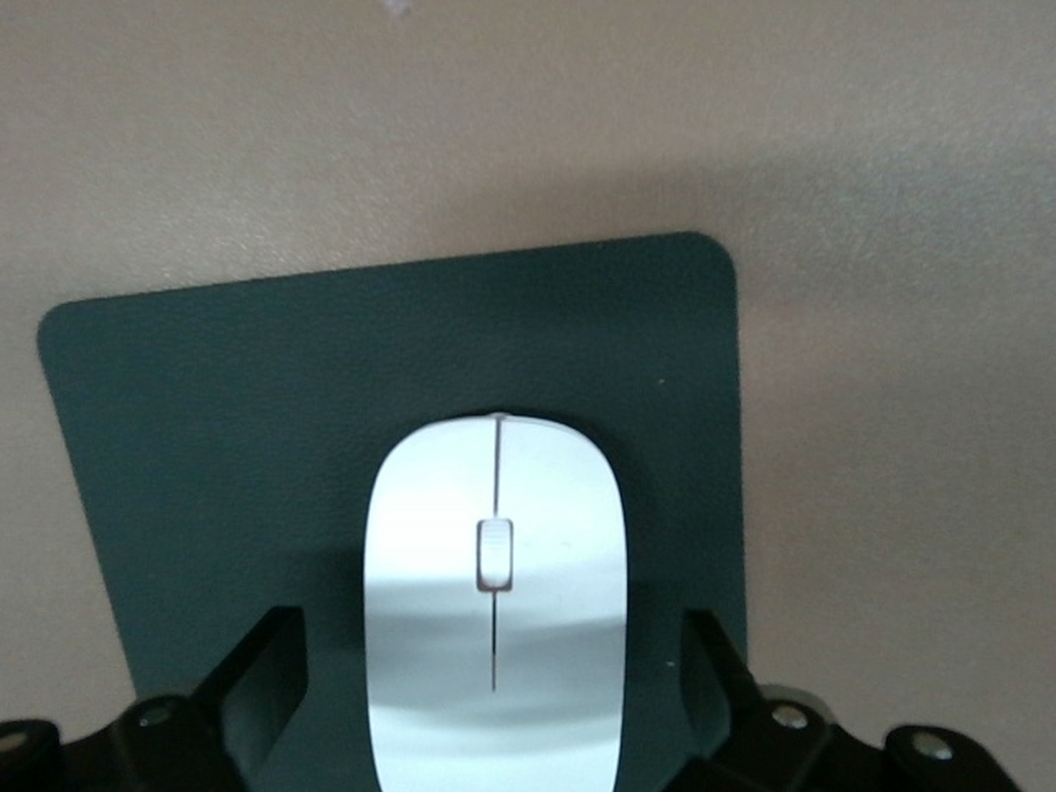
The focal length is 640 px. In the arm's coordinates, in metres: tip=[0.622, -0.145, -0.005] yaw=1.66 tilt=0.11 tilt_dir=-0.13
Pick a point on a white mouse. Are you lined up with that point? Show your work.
White mouse: pixel (497, 612)
Going straight down, the gripper lands at: (493, 644)
Error right in the image ≈ 0.004 m
Error up in the image ≈ 0.023 m
Image right, in the arm's axes = (cos(yaw), sin(yaw)) = (cos(1.66), sin(1.66)) = (-0.089, 0.996)
Image up, in the arm's axes = (-sin(yaw), cos(yaw)) = (-0.996, -0.089)
Move = error right × image right + error up × image up = 0.004 × (-0.089, 0.996) + 0.023 × (-0.996, -0.089) = (-0.023, 0.002) m
Target = tip + move = (0.622, -0.145) + (-0.023, 0.002) = (0.599, -0.143) m
Distance to move = √((-0.023)² + 0.002²) = 0.023 m
Lined up (within 0.02 m)? 0.023 ≥ 0.02, so no
